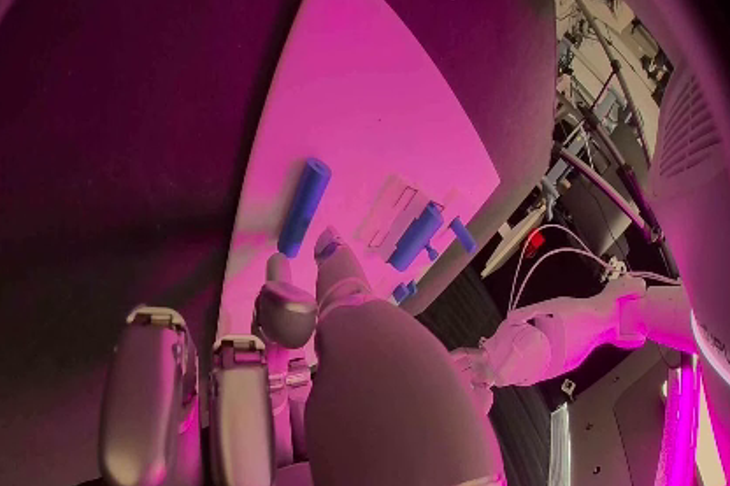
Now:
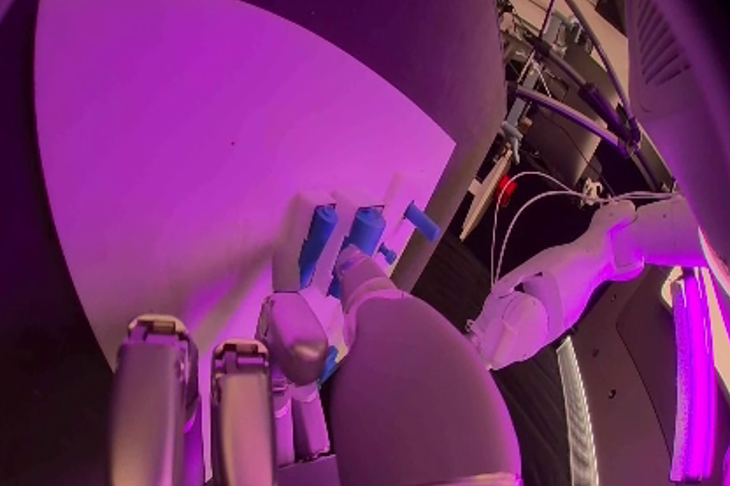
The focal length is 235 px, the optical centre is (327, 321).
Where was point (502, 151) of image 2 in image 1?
[537, 204]
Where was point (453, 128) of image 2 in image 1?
[501, 167]
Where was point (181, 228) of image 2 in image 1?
[329, 156]
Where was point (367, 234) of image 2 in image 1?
[430, 225]
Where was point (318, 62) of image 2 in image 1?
[436, 89]
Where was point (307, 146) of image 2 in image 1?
[412, 141]
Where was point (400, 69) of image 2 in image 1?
[478, 110]
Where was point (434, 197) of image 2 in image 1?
[474, 220]
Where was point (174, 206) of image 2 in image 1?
[333, 138]
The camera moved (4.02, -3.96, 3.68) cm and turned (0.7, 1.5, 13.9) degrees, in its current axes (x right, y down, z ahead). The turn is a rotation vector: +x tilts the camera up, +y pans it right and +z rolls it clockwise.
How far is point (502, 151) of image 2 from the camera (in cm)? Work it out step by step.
Same point in image 1: (537, 204)
Lens distortion: too large to triangulate
Depth ≈ 107.8 cm
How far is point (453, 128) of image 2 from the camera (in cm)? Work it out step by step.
Same point in image 1: (501, 167)
Lens distortion: too large to triangulate
Depth ≈ 23.9 cm
